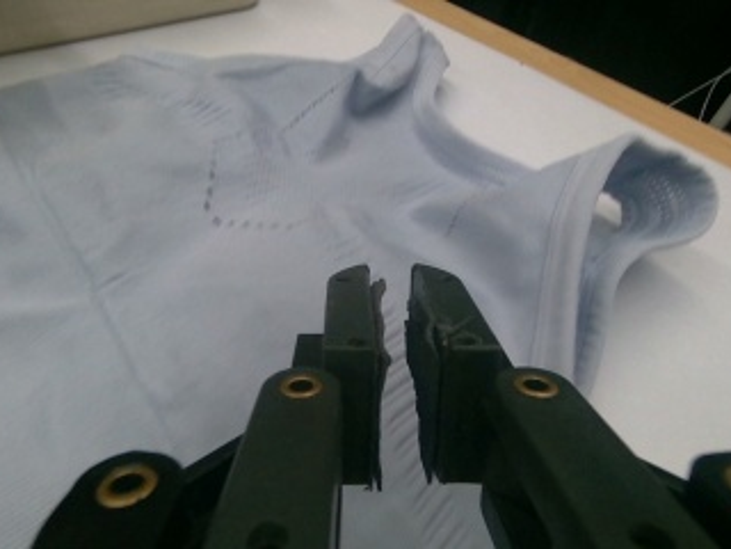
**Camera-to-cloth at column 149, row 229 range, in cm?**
Estimated at 21.4 centimetres.

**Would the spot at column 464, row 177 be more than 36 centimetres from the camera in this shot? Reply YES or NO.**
NO.

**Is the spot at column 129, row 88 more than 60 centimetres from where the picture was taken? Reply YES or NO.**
NO.

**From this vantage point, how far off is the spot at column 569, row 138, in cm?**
Somewhere near 31.9 centimetres.

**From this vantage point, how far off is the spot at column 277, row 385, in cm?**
About 7.4 centimetres.

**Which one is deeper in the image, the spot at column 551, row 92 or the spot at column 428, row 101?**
The spot at column 551, row 92 is the farther one.

